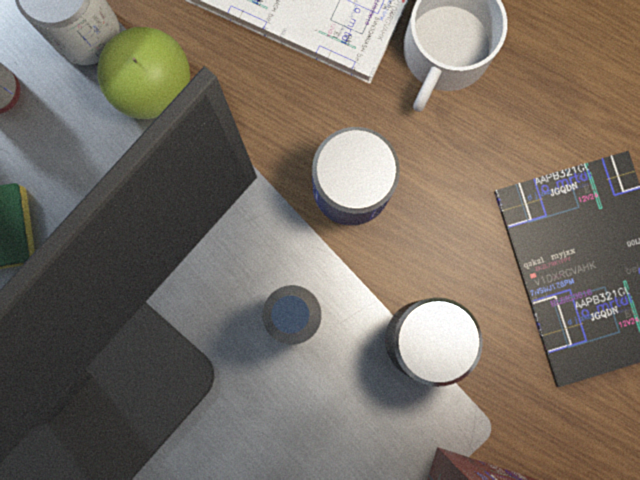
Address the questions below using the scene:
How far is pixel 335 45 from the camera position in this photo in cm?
90.1

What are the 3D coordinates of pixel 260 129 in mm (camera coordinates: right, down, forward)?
(-57, -106, 919)

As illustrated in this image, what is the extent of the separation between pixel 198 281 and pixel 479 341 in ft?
0.903

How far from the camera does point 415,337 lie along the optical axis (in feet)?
2.599

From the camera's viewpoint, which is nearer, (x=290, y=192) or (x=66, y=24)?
(x=66, y=24)

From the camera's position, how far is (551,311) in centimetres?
89.3

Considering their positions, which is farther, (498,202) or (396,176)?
(498,202)

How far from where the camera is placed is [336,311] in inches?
35.58

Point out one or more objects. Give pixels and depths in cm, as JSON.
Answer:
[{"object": "mug", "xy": [452, 43], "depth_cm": 92.3}, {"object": "can", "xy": [354, 175], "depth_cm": 80.4}]

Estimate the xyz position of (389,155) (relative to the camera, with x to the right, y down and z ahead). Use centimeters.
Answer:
(5.9, -7.1, 80.6)

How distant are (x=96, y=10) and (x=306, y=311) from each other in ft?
1.063

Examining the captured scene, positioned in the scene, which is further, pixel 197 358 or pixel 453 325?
pixel 197 358

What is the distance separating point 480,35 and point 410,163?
142mm

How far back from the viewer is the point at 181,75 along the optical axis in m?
0.865

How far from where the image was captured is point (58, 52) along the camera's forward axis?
0.900 m

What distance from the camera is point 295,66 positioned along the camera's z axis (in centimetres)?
92.4

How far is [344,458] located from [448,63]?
0.388 m

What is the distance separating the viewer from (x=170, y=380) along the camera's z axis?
88.8 centimetres
